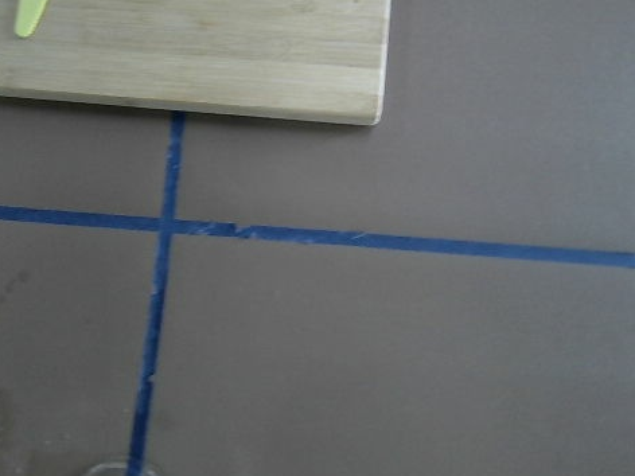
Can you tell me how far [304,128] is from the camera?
1.445 ft

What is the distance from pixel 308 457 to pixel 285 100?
0.239 meters

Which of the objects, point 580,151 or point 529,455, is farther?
point 580,151

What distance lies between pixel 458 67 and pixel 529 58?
0.169 feet

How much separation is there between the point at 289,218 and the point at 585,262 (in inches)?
7.96

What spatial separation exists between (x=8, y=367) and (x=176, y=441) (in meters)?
0.124

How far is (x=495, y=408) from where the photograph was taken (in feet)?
1.380

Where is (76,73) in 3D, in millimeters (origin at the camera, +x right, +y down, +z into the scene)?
(-169, -116, 421)

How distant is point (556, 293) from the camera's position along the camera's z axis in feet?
1.417

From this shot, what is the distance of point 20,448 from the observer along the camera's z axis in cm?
40.3

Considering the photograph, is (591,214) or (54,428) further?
(591,214)

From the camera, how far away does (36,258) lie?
42.0 cm

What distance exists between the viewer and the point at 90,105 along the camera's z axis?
437mm

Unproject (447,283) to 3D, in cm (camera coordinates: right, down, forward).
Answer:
(8.7, 3.0, 43.0)

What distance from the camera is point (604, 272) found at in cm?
43.5

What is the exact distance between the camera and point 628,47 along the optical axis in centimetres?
45.7

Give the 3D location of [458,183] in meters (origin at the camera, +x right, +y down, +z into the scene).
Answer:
(0.097, -0.038, 0.439)

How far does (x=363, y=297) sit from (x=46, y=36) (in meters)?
0.289

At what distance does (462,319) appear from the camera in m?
0.427

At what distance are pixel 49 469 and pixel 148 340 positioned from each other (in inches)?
4.10

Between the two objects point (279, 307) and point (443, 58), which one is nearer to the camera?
point (279, 307)
